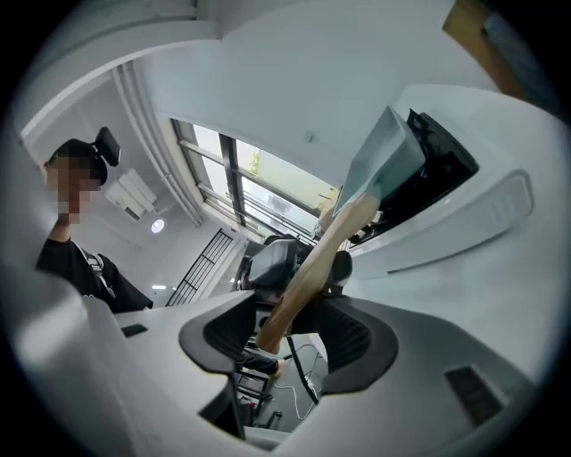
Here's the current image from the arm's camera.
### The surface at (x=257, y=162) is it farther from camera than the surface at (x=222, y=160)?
No.

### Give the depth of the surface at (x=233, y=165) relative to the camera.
2.42 m.

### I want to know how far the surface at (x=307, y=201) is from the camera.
2.33 m.

